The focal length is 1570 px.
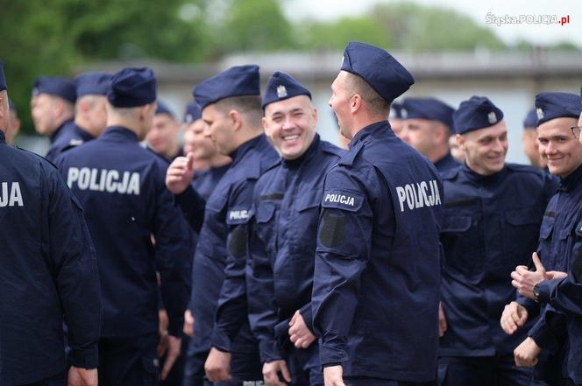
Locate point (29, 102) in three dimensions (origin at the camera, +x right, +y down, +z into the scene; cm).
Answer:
(-798, -275, 4794)

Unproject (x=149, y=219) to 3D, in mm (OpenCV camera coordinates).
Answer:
(-1035, 192, 11497)

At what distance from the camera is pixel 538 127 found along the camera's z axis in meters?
9.90

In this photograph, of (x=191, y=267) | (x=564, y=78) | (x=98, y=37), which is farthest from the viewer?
(x=98, y=37)

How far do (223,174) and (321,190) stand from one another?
4.06 m

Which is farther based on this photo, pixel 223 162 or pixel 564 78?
pixel 564 78

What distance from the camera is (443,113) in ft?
46.5

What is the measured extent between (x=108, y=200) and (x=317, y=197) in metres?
2.38

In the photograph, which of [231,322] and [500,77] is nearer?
[231,322]

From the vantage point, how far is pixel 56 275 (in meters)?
8.62

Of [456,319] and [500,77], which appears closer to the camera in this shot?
[456,319]

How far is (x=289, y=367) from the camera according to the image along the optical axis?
9.55 m

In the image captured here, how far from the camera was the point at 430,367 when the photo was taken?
836cm

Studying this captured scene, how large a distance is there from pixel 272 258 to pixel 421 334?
173 centimetres

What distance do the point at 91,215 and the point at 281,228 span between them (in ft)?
7.07

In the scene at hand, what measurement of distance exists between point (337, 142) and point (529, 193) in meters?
29.3

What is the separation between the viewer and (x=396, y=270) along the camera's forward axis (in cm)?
822

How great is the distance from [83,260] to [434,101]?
632 cm

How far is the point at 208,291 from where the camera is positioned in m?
11.0

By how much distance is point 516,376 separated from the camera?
10.7m

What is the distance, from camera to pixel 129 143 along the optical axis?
11.6 m

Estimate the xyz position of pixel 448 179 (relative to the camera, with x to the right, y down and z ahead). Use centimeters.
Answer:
(114, -10, 1144)

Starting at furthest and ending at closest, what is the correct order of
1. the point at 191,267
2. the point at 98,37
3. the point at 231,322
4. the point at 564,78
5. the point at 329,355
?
1. the point at 98,37
2. the point at 564,78
3. the point at 191,267
4. the point at 231,322
5. the point at 329,355
